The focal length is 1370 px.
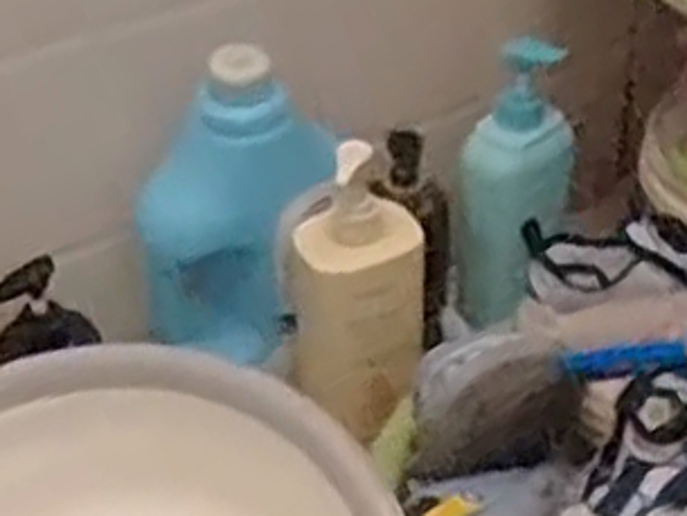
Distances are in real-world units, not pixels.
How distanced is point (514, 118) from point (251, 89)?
200mm

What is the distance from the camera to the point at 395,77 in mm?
1058

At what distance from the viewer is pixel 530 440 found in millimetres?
815

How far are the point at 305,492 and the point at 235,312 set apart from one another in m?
0.192

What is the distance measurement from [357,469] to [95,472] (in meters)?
0.189

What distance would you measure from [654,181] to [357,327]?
10.18 inches

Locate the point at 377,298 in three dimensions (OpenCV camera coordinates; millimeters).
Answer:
(22, 27, 908)

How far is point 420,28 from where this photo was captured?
105.1 cm

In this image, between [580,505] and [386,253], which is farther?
[386,253]

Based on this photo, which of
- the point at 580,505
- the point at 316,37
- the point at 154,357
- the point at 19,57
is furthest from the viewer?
the point at 316,37

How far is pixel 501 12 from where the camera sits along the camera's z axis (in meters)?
1.086

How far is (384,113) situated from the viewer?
3.480ft

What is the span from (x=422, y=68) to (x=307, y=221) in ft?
0.763

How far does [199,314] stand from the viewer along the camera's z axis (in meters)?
0.939

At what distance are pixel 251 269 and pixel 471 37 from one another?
0.921 ft

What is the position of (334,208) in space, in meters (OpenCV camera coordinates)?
(-0.006, -0.032, 0.891)

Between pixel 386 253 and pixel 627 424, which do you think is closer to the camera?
pixel 627 424

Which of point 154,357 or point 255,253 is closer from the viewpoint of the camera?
point 154,357

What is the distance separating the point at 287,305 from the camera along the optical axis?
950 millimetres

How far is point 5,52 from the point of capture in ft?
2.911

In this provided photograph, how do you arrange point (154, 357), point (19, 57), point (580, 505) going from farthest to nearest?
point (19, 57), point (154, 357), point (580, 505)

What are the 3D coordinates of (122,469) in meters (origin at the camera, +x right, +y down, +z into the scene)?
(-0.126, 0.121, 0.790)

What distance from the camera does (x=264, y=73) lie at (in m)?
0.852
